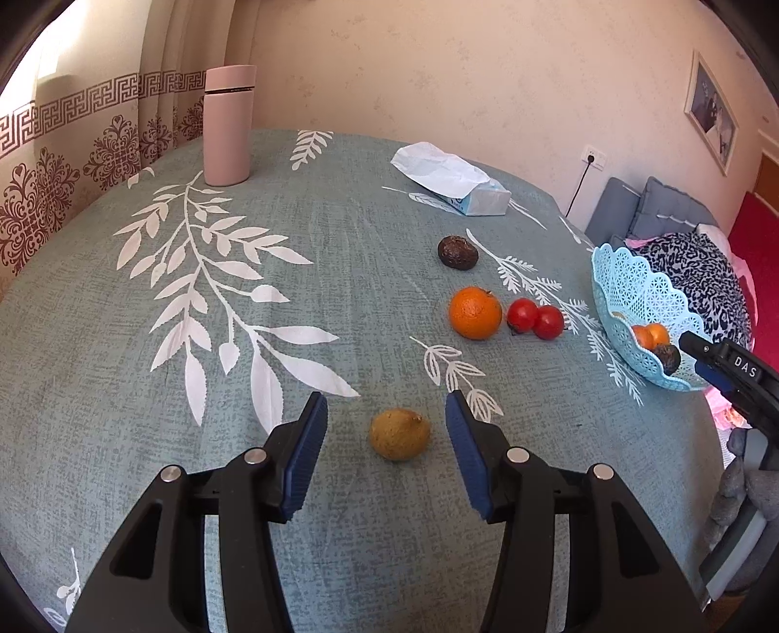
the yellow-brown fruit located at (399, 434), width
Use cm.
2.9 cm

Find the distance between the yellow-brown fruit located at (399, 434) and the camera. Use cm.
That's 12.8 cm.

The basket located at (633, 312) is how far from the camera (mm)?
296 mm or so.

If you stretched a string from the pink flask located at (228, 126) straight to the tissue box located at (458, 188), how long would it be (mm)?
About 295 mm.

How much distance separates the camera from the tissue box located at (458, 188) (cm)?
About 33.8 cm.

